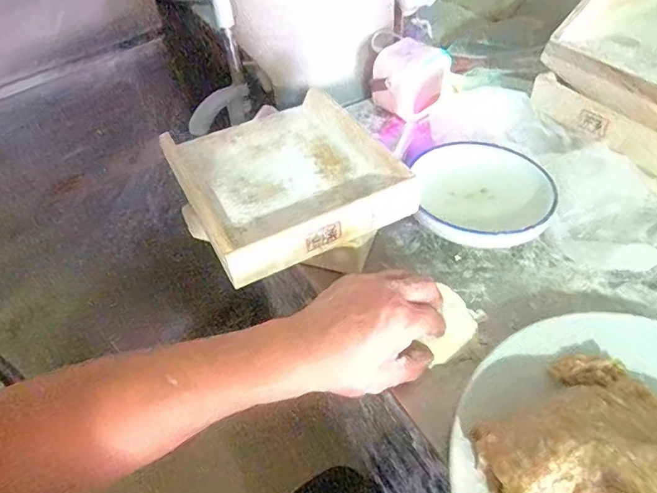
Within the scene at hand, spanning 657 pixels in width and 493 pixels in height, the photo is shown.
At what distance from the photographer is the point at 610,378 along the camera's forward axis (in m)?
0.374

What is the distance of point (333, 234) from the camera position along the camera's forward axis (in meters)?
0.449

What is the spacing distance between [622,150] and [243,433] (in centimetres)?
95.4

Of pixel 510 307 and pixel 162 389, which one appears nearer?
pixel 162 389

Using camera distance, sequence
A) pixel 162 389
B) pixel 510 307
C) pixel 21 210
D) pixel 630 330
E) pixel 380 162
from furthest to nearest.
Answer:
pixel 21 210 → pixel 380 162 → pixel 510 307 → pixel 630 330 → pixel 162 389

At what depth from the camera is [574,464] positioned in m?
0.294

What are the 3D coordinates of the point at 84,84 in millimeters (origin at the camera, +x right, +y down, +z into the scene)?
(-386, -257, 763)

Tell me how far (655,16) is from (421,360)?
0.511 meters

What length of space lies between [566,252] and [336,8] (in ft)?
1.447

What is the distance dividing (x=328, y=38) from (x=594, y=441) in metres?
0.600

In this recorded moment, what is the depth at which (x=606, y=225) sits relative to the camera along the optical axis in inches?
20.46

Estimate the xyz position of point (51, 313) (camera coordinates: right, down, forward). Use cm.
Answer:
(-51.4, 12.4, 89.3)

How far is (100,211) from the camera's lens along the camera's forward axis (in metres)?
0.887

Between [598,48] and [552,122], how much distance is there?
95 mm

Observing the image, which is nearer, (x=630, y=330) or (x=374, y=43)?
(x=630, y=330)

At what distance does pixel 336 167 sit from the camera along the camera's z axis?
54.8 centimetres

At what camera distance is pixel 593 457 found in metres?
0.297

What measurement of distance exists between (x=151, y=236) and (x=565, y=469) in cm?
85.4

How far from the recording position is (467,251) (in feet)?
1.690

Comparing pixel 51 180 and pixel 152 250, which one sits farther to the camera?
pixel 152 250

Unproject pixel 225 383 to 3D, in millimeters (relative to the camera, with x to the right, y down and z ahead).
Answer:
(-73, 98, 343)

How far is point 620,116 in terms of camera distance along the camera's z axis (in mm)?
542

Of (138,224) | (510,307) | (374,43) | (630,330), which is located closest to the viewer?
(630,330)
